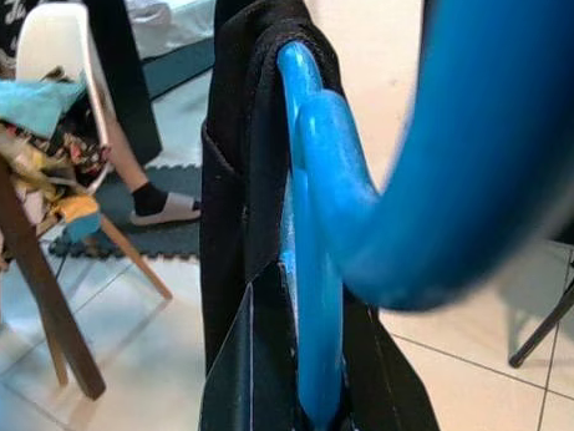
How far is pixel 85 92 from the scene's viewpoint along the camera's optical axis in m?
0.98

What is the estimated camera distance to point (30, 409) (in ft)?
3.72

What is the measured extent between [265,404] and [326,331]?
1.2 centimetres

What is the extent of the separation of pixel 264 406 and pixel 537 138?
0.05m

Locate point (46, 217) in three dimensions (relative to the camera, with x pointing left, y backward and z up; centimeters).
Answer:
(45.8, -93.1, -0.3)

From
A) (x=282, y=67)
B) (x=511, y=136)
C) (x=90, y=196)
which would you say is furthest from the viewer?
(x=90, y=196)

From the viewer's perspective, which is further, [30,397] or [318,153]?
[30,397]

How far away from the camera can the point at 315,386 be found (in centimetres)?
6.8

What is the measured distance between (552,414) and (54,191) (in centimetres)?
104.8

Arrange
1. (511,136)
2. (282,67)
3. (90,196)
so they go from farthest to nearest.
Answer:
1. (90,196)
2. (282,67)
3. (511,136)

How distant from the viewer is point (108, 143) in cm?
97.6

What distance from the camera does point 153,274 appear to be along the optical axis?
1.37 m

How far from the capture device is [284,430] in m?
0.07

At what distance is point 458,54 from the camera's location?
2.16 inches

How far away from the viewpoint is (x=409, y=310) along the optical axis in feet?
0.21

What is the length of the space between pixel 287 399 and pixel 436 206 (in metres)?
0.03

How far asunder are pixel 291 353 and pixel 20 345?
1.43 metres

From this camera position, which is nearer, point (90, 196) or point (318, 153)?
point (318, 153)

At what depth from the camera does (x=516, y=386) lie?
1.08 meters

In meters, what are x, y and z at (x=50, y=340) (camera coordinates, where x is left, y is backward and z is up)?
(0.528, -1.098, -0.279)

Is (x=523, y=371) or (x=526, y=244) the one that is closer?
(x=526, y=244)

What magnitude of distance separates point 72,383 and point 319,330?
128.6cm

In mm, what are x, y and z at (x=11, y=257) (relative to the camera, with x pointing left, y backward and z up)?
(525, -929, -80)
